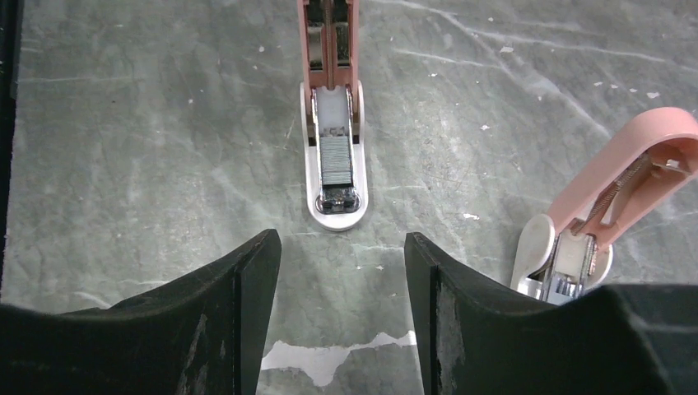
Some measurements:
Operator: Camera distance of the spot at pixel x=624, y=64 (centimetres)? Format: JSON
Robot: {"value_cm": 19.5}
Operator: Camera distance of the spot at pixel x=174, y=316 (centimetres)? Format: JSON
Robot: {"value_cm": 6.6}
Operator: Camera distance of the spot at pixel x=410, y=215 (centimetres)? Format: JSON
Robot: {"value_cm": 16.8}
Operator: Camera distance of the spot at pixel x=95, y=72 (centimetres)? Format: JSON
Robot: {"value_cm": 17.6}
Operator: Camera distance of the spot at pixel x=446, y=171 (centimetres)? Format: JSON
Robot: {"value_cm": 17.4}
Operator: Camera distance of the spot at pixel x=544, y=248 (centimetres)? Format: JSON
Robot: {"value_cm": 14.4}
